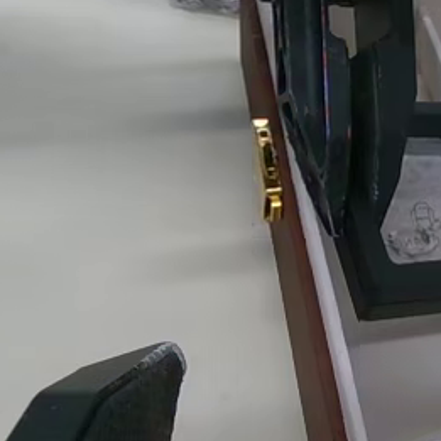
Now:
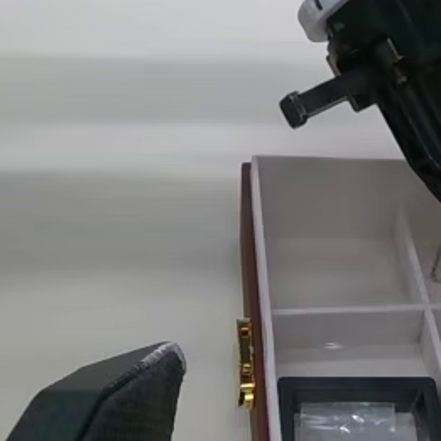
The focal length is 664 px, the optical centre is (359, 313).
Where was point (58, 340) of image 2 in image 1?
[46, 172]
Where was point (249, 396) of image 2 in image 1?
[276, 203]
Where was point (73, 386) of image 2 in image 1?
on the gripper
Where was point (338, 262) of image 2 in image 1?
hidden
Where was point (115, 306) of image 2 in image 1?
[108, 134]
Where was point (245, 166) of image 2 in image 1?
out of view
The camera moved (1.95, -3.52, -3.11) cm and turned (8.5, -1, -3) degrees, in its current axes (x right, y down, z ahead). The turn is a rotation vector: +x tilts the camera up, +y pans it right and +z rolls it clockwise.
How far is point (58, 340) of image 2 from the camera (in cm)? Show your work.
Same point in image 1: (46, 172)
Lens distortion: small
Corrected for the turn = (46, 172) rotated by (-8.5, 1, 3) degrees = (72, 258)
Shift in y = 258 - 340 = -82 px
Pixels from centre = 258 - 313 = -55 px
Depth = (focal length * move down - pixels from centre * move ahead) / shift = (664 * (-3.52) - (-55) * (-3.11)) / (-82) = (-2337.28 - 171.05) / (-82) = -2508.33 / (-82) = 30.6 cm
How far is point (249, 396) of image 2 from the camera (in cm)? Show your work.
Same point in image 1: (276, 203)
Lens distortion: small
Corrected for the turn = (276, 203) rotated by (-8.5, 1, 3) degrees = (292, 299)
Shift in y = 299 - 396 = -97 px
Pixels from centre = 299 - 313 = -14 px
Depth = (focal length * move down - pixels from centre * move ahead) / shift = (664 * (-3.52) - (-14) * (-3.11)) / (-97) = (-2337.28 - 43.54) / (-97) = -2380.82 / (-97) = 24.5 cm
